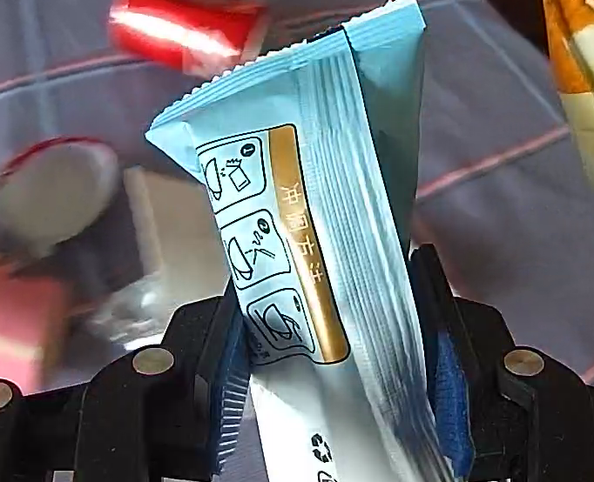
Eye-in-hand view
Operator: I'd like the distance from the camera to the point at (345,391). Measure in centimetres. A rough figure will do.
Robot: approx. 10 centimetres
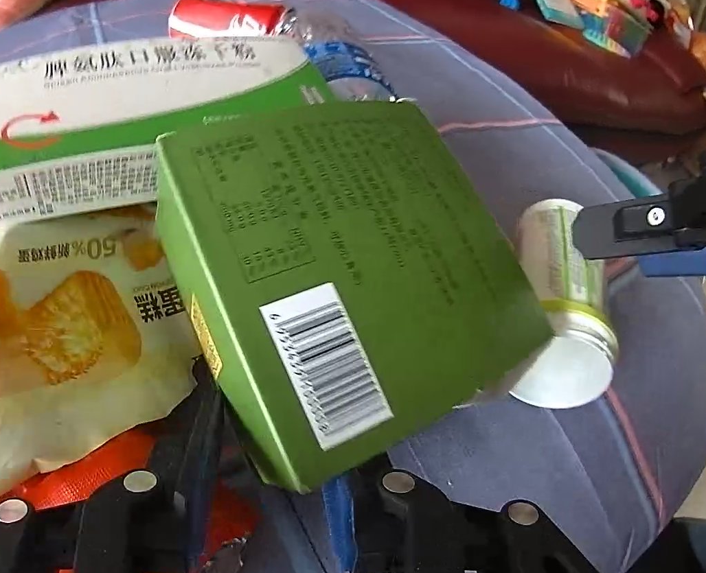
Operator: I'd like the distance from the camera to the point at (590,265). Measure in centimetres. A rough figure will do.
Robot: approx. 15 centimetres
